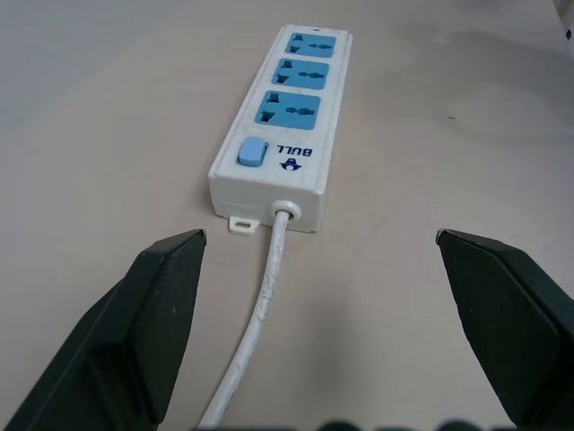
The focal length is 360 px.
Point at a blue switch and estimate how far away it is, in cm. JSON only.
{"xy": [254, 147], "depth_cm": 17.3}
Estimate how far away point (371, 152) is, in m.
0.225
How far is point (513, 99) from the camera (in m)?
0.265
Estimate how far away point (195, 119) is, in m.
0.244
